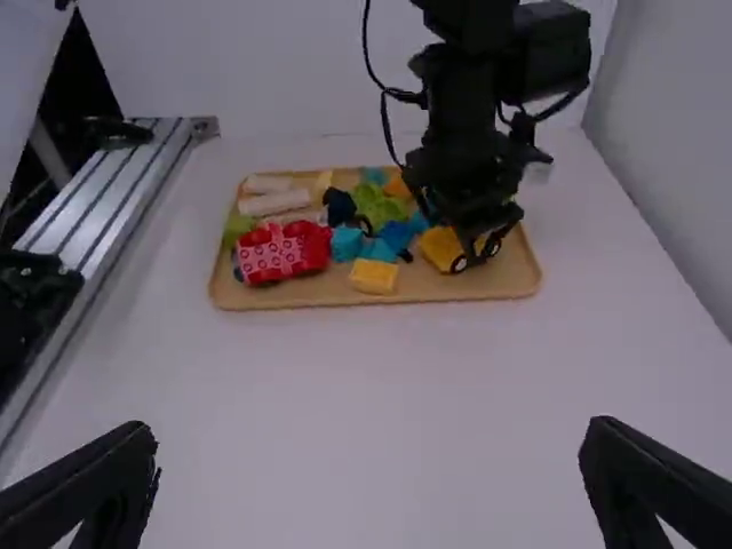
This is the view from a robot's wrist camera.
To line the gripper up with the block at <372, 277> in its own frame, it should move 0.1 inches right and 5.5 inches down.
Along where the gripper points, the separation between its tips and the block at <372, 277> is 14.7 inches.
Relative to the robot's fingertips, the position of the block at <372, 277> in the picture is higher.
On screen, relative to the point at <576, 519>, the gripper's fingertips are higher.
